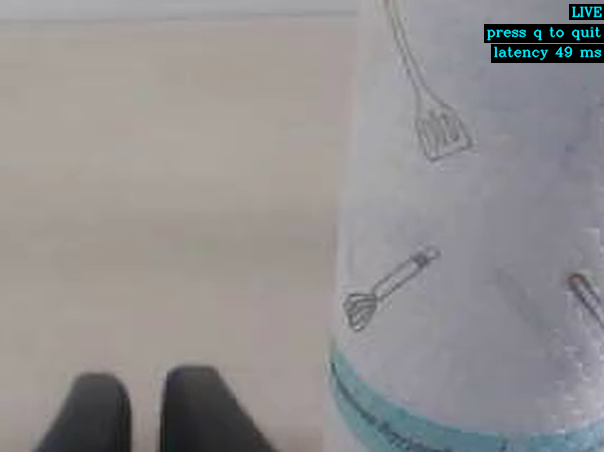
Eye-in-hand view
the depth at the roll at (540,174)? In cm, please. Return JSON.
{"estimate_cm": 23.1}

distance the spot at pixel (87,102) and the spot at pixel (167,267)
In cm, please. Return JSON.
{"estimate_cm": 15.8}

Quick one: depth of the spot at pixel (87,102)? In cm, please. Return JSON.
{"estimate_cm": 56.9}

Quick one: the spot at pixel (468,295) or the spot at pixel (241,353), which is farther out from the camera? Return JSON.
{"estimate": "spot at pixel (241,353)"}

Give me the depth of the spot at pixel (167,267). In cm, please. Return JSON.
{"estimate_cm": 45.1}

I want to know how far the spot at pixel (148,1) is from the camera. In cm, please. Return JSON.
{"estimate_cm": 65.6}

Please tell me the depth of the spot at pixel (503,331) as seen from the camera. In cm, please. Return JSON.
{"estimate_cm": 25.3}

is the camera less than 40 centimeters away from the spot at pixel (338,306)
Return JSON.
{"estimate": true}

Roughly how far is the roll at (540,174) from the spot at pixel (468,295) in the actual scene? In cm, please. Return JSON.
{"estimate_cm": 3.5}

